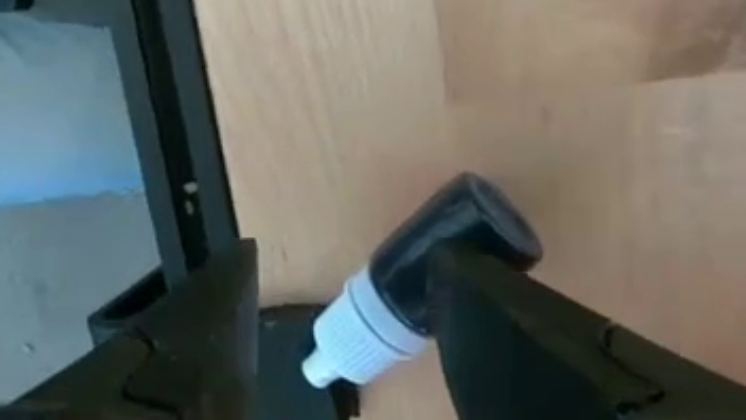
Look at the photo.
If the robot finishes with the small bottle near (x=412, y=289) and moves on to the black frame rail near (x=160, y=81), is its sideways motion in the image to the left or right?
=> left
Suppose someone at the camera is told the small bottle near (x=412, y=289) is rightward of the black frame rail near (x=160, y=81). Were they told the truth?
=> yes
